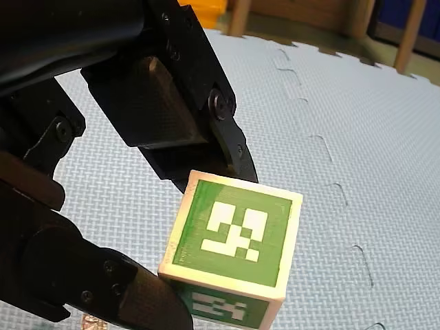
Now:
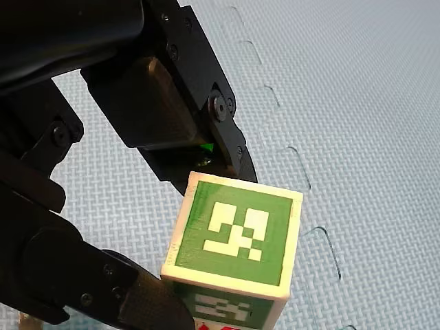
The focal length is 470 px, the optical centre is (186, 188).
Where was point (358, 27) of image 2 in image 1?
[413, 130]
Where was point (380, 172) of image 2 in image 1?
[428, 272]
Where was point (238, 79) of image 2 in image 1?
[304, 172]
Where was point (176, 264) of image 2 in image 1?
moved
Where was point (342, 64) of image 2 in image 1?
[399, 166]
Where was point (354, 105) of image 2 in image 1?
[408, 207]
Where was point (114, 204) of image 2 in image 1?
hidden
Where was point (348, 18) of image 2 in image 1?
[405, 120]
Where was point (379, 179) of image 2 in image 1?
[427, 278]
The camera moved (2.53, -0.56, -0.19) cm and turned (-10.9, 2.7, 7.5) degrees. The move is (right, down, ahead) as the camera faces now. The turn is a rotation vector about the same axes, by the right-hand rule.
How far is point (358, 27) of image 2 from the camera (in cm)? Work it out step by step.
Same point in image 1: (413, 130)
Lens distortion: too large to triangulate
Depth ≈ 39.7 cm
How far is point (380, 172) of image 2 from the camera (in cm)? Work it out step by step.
Same point in image 1: (428, 272)
Lens distortion: too large to triangulate
Depth ≈ 26.9 cm
